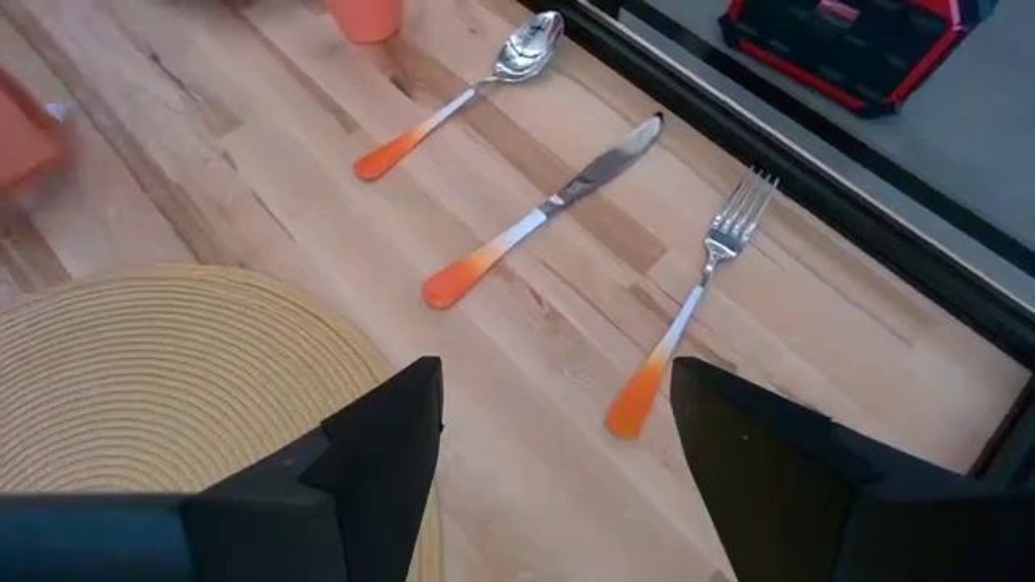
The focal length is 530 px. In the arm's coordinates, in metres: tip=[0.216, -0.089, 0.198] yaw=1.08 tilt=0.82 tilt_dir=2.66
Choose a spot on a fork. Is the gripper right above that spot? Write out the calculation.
Fork: at (676, 330)
Where the gripper would land: (537, 493)
Offset right in the image ~ 0.090 m
Offset up in the image ~ 0.097 m
Image right, in the arm's axes = (cos(yaw), sin(yaw)) = (cos(1.08), sin(1.08)) = (0.471, 0.882)
Image up, in the arm's axes = (-sin(yaw), cos(yaw)) = (-0.882, 0.471)
Move = offset right * image right + offset up * image up = 0.090 * (0.471, 0.882) + 0.097 * (-0.882, 0.471) = (-0.043, 0.125) m
Goal = tip + move = (0.216, -0.089) + (-0.043, 0.125) = (0.173, 0.036) m
Length of the move = sqrt((-0.043)**2 + 0.125**2) = 0.132 m
Lined up (within 0.02 m)? 0.132 >= 0.02, so no
